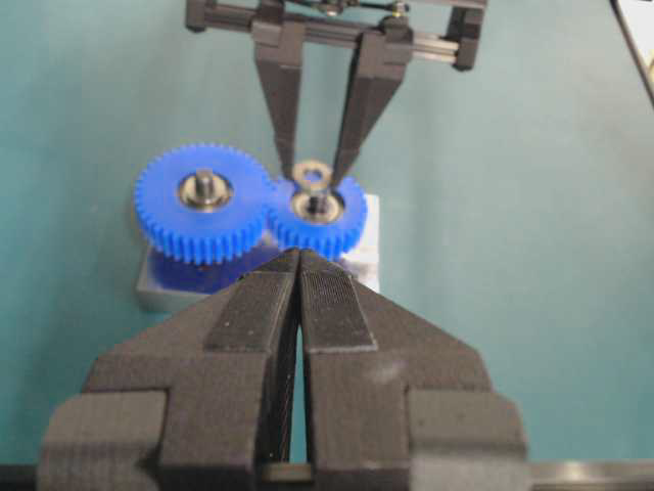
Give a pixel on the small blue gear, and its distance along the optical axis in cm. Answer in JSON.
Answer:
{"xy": [342, 227], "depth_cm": 39.2}

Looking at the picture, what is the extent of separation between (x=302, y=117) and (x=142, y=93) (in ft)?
0.448

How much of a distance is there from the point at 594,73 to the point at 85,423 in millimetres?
657

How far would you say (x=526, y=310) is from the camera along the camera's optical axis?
0.445 metres

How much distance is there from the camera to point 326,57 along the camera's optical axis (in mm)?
604

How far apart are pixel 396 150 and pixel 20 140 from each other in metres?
0.296

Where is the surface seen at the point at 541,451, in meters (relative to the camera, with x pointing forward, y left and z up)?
(0.383, -0.133, -0.124)

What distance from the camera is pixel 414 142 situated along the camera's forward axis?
0.542 metres

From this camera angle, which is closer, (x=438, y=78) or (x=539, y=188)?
(x=539, y=188)

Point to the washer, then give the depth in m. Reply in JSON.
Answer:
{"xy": [310, 173], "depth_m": 0.409}

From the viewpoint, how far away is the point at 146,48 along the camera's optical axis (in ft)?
1.925

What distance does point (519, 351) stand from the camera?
424 mm

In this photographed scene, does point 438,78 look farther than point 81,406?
Yes

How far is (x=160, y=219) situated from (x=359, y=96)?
14.1 centimetres

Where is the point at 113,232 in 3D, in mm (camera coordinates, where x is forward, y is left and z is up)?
(453, 140, 6)

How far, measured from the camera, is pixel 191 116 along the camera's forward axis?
21.10 inches

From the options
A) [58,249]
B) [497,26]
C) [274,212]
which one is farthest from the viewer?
[497,26]

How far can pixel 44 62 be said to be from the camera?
0.560 meters

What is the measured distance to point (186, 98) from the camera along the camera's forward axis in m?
0.548
